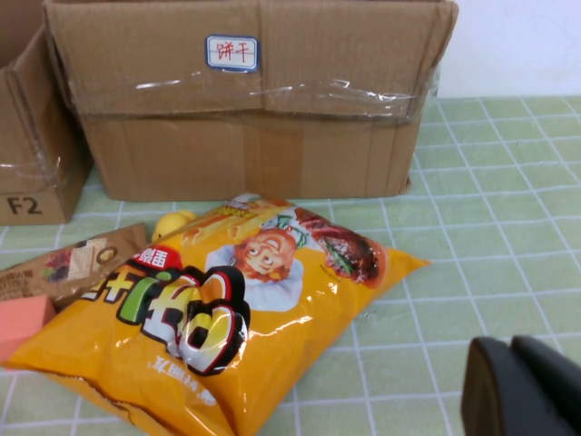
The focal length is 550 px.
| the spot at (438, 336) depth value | 41.5 cm |
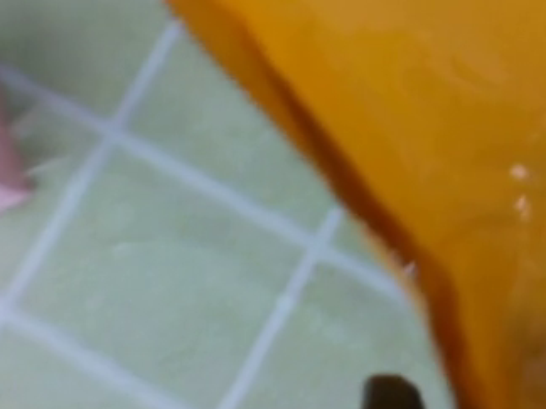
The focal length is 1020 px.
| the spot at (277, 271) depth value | 20.1 cm |
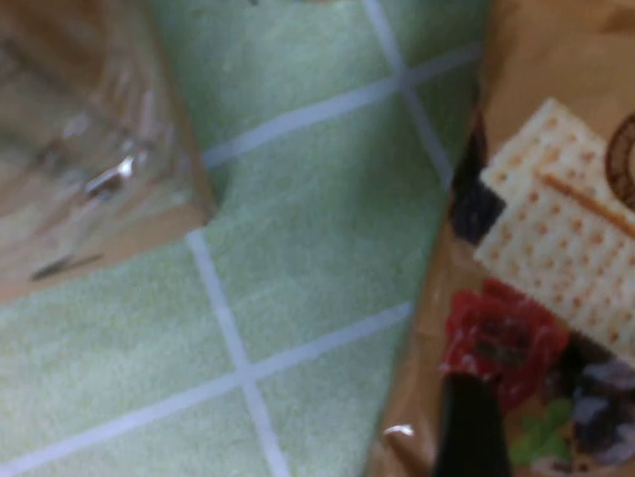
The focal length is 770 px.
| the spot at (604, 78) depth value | 13.3 cm |
